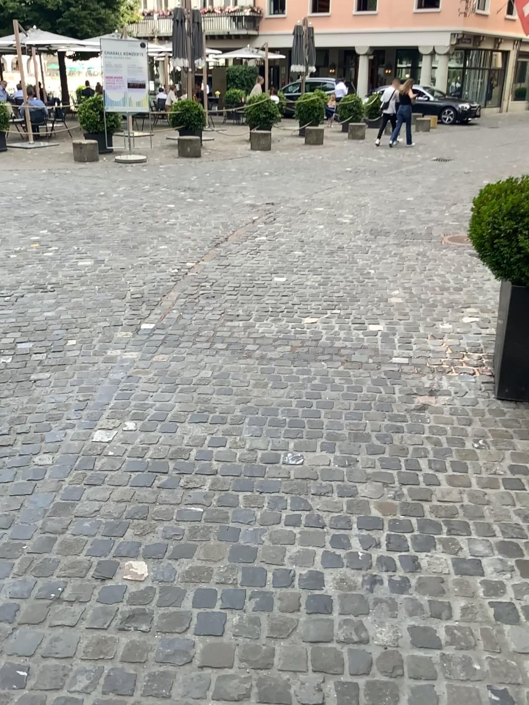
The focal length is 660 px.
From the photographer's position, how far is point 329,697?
1711 mm

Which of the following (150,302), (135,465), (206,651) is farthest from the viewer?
(150,302)

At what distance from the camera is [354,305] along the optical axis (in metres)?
4.84

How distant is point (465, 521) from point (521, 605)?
0.44 m

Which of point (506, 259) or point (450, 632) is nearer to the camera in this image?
point (450, 632)

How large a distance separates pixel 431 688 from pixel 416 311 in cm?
324

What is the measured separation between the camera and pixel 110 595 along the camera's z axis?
6.78ft

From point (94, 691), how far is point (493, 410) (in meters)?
2.30

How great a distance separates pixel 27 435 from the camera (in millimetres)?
3087

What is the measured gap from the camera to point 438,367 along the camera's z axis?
12.5ft

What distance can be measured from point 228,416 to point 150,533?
0.97m

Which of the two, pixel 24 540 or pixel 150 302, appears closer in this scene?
pixel 24 540

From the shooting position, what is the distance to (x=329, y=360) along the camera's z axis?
391 centimetres

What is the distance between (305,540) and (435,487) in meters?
0.63

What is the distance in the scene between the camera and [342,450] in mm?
2930

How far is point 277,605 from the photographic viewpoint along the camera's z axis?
2.03 metres

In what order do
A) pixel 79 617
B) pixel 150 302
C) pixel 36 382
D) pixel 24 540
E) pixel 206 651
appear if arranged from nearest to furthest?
pixel 206 651 → pixel 79 617 → pixel 24 540 → pixel 36 382 → pixel 150 302

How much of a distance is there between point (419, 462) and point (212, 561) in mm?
1052

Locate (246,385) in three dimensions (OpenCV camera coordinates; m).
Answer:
(-0.10, 0.18, 3.60)

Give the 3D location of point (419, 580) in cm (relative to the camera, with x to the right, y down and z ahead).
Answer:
(50, 74, 212)

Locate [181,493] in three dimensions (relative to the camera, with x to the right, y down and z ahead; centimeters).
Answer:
(-33, 56, 262)

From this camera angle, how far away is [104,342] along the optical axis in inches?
167
